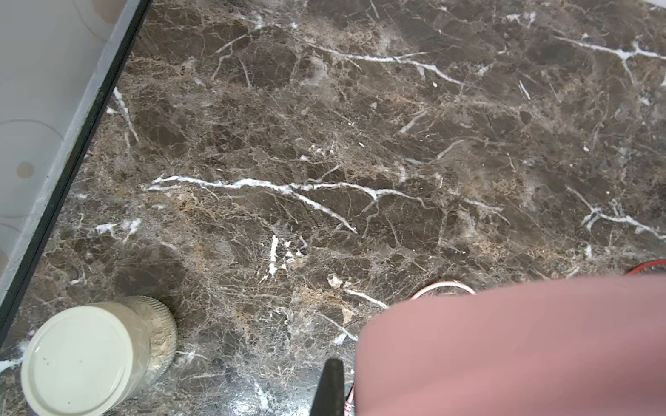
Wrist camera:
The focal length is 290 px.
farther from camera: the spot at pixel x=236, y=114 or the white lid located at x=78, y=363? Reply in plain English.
the spot at pixel x=236, y=114
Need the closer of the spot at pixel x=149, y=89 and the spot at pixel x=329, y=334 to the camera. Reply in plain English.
It's the spot at pixel x=329, y=334.
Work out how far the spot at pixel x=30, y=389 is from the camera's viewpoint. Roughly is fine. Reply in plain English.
It's about 222 millimetres away.
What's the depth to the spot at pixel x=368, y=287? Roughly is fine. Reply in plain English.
309 millimetres from the camera.
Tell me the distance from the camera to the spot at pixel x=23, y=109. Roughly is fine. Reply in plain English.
Somewhere near 326 millimetres.
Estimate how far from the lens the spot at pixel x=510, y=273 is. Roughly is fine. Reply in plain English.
I'd estimate 314 millimetres.
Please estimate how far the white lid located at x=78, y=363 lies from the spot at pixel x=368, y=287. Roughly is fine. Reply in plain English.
Around 246 millimetres.
